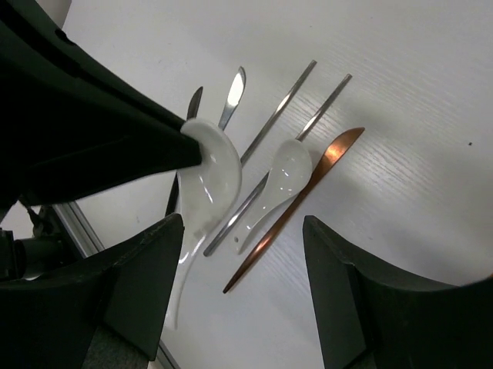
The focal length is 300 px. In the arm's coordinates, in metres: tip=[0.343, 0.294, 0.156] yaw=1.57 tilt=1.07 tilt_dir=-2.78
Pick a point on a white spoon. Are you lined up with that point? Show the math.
White spoon: pixel (290, 173)
Going straight down, the gripper lands at: (331, 217)
Offset right in the picture ≈ -0.031 m
Offset up in the picture ≈ 0.038 m
Picture right, in the arm's axes = (cos(yaw), sin(yaw)) = (cos(1.57), sin(1.57)) = (0.001, 1.000)
Picture up, in the arm's axes = (-sin(yaw), cos(yaw)) = (-1.000, 0.001)
Move = offset right · picture right + offset up · picture up = -0.031 · (0.001, 1.000) + 0.038 · (-1.000, 0.001) = (-0.038, -0.031) m
New position = tip + move = (0.343, 0.294) + (-0.038, -0.031) = (0.305, 0.263) m
Distance to move = √((-0.038)² + (-0.031)²) = 0.049 m
Lined up (within 0.02 m)? 0.049 ≥ 0.02, so no
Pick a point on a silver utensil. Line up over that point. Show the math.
Silver utensil: pixel (225, 231)
Going straight down, the gripper lands at: (331, 217)
Offset right in the picture ≈ -0.115 m
Offset up in the picture ≈ -0.017 m
Picture right, in the arm's axes = (cos(yaw), sin(yaw)) = (cos(1.57), sin(1.57)) = (0.001, 1.000)
Picture up, in the arm's axes = (-sin(yaw), cos(yaw)) = (-1.000, 0.001)
Move = offset right · picture right + offset up · picture up = -0.115 · (0.001, 1.000) + (-0.017) · (-1.000, 0.001) = (0.017, -0.115) m
New position = tip + move = (0.343, 0.294) + (0.017, -0.115) = (0.360, 0.179) m
Distance to move = √(0.017² + (-0.115)²) = 0.116 m
Lined up before the move (within 0.02 m)? 0.116 ≥ 0.02, so no
